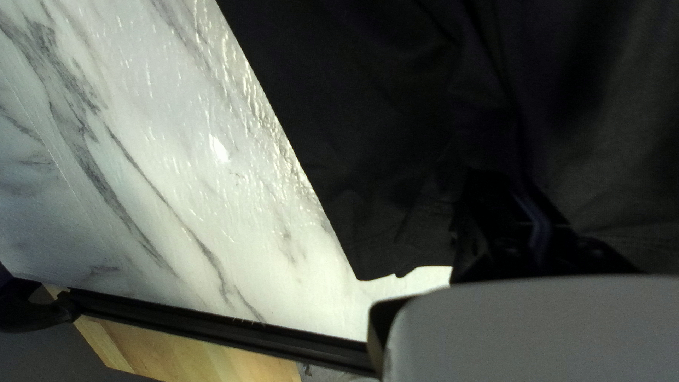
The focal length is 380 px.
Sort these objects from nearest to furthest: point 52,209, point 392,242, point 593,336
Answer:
point 593,336 → point 392,242 → point 52,209

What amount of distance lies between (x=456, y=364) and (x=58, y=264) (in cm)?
39.4

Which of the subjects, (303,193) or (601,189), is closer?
(601,189)

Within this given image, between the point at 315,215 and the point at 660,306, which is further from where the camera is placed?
the point at 315,215

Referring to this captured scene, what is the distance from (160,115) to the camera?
0.214 metres

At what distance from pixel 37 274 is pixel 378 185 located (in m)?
0.369

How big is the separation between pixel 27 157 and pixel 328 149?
0.762 feet

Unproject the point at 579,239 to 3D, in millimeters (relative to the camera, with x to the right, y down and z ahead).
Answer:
(70, 12, 113)

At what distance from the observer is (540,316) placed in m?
0.070

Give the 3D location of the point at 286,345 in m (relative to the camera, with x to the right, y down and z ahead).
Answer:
(-0.042, 0.111, 0.293)

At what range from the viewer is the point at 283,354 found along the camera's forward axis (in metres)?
0.300

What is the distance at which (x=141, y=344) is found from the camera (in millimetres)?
415

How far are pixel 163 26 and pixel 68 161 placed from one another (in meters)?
0.141

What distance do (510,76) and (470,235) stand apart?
63mm

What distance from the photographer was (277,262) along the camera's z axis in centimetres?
25.8

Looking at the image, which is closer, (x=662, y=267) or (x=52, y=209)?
(x=662, y=267)

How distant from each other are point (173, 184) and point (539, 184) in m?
0.207

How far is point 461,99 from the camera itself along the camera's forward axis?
6.05 inches

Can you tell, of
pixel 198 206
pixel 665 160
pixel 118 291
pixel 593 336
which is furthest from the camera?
pixel 118 291

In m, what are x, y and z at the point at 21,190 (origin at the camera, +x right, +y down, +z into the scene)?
(-0.248, -0.008, 0.296)

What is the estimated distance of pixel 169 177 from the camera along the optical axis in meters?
0.241

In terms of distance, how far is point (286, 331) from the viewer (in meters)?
0.302

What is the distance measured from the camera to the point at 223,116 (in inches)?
7.95
